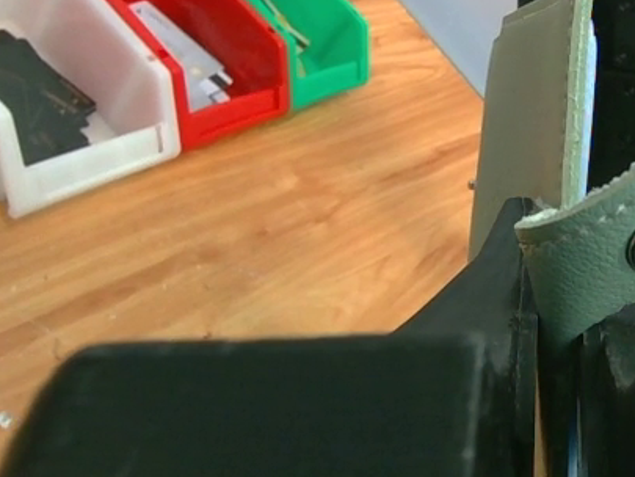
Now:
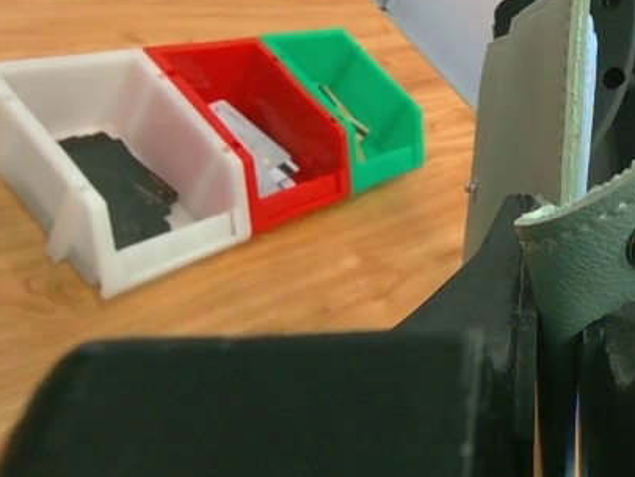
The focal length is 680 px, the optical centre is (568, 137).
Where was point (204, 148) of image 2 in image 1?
[125, 54]
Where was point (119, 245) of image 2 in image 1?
[29, 160]
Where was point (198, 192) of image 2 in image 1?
[119, 102]
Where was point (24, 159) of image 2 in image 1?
out of view
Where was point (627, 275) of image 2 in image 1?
on the gripper
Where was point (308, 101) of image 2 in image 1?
[243, 7]
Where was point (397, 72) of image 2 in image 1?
out of view
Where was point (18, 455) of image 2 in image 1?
on the gripper
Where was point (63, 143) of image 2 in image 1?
out of view
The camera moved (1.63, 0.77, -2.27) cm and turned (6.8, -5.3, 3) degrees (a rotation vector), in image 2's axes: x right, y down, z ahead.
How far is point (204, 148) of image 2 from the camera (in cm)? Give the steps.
In image 1: (125, 54)
Lens distortion: too large to triangulate
Estimated depth ~ 54.4 cm
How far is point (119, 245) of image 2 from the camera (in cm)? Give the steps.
In image 1: (29, 160)
Lens distortion: too large to triangulate
Estimated depth ~ 48.4 cm
